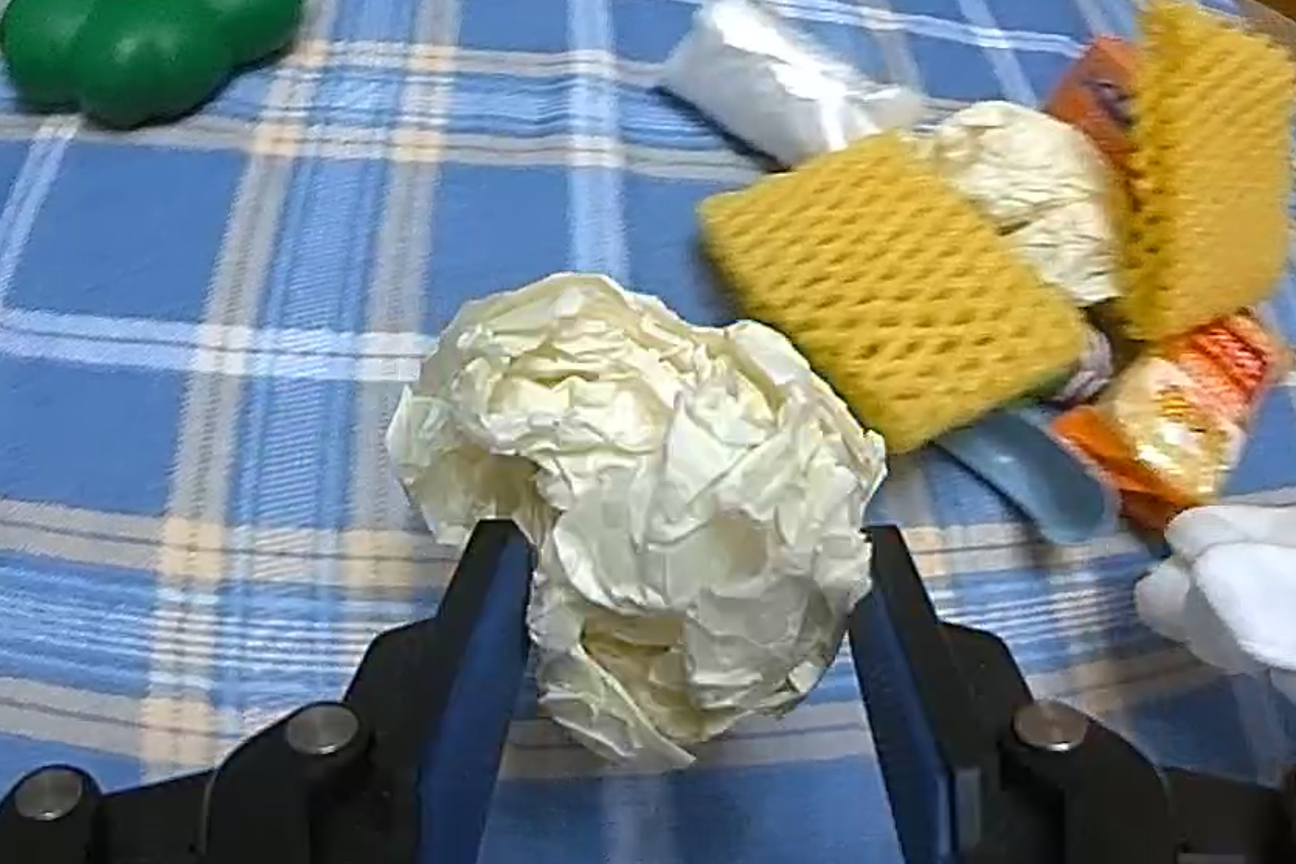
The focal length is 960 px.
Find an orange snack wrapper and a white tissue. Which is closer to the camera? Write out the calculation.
Orange snack wrapper: at (1163, 428), depth ≈ 21.1 cm
White tissue: at (689, 484), depth ≈ 9.9 cm
Compare the depths: 9.9 < 21.1
Answer: white tissue
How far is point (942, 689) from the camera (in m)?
0.083
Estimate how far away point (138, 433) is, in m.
0.176
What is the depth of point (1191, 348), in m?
0.231
